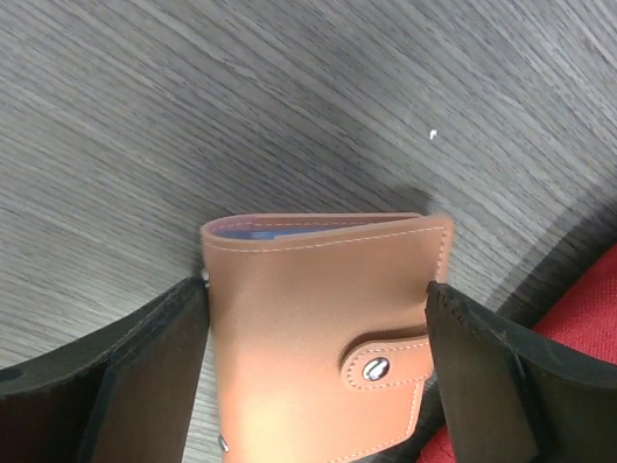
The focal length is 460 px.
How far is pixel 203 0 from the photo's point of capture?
115mm

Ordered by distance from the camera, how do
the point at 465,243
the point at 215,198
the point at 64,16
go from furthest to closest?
the point at 465,243 > the point at 215,198 > the point at 64,16

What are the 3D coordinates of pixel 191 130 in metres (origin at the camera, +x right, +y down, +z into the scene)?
(-0.032, -0.028, 0.129)

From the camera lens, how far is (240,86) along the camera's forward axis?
0.414ft

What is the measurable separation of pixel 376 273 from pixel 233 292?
4.2cm

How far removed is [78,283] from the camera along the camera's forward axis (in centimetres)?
14.6

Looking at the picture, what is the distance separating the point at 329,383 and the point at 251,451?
37mm

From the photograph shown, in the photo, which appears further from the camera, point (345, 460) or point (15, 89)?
point (345, 460)

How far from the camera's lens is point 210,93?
126 millimetres

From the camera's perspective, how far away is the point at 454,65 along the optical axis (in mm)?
132

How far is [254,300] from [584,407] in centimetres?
8.9

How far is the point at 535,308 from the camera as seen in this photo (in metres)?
0.18

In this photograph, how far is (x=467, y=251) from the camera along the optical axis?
0.17 metres

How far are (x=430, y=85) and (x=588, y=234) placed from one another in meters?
0.09

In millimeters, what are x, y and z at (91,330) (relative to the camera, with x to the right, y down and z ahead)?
(-72, 33, 155)

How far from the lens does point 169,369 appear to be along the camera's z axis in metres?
0.11

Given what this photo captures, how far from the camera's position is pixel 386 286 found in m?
0.14

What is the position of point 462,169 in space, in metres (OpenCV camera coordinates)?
(0.051, -0.020, 0.149)

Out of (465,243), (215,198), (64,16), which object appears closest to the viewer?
(64,16)

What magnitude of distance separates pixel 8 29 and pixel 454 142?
0.12 metres

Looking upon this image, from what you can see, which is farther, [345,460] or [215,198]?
[345,460]

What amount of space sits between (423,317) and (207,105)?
0.313 feet

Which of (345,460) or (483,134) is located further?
(345,460)
